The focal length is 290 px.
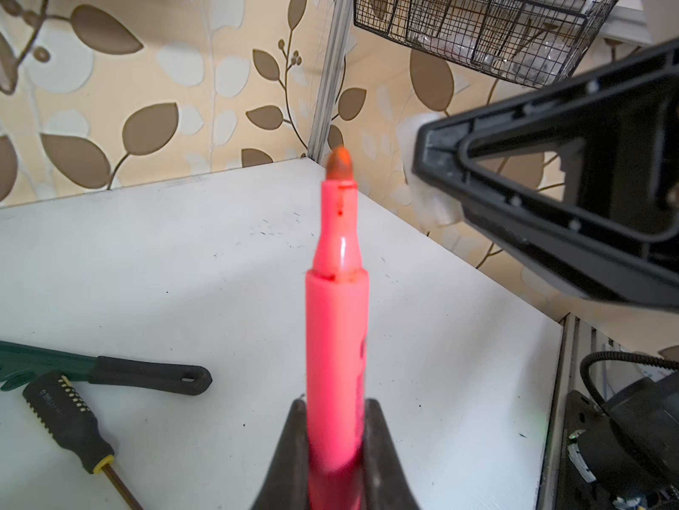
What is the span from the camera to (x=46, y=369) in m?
0.249

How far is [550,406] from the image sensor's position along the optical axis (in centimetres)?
39.1

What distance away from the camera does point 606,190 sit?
9.7cm

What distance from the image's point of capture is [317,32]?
66.3cm

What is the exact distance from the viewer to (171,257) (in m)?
0.404

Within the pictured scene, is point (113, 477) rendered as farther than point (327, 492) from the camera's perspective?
Yes

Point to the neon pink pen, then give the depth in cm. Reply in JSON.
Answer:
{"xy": [337, 336], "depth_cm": 6.1}

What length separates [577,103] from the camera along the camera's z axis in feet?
0.261

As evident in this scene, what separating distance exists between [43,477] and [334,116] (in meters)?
0.807

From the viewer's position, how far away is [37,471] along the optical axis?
0.696 feet

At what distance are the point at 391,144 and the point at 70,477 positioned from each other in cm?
73.2

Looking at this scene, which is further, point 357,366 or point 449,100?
point 449,100

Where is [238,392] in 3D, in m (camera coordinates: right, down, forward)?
(-0.105, 0.134, 0.295)

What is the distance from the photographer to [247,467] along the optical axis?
251 mm

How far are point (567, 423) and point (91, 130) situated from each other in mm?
787

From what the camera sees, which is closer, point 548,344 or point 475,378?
point 475,378

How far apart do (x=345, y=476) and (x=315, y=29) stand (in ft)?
2.614

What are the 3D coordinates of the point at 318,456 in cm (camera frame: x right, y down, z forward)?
(-0.5, 4.5, 6.8)
